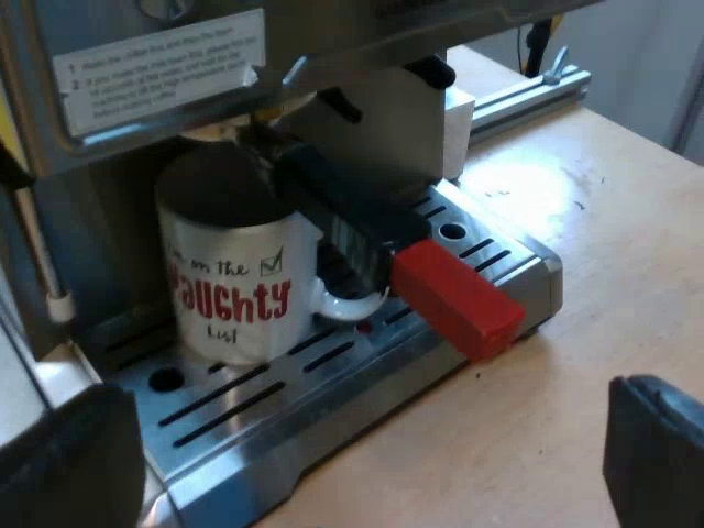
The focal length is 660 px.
Pushing the mug to the espresso machine at (113, 87) moves it, in depth from the camera, closer
Horizontal move in the image needed to bring the red-ended handle to the espresso machine at (113, 87): left.
To get the mug at (240, 252) to the position of the red-ended handle at (468, 310), move it in camera terms 92 mm to the right, 23 mm down and 104 mm back.
The way the espresso machine at (113, 87) must go, vertically in the frame, to land at the mug is down.
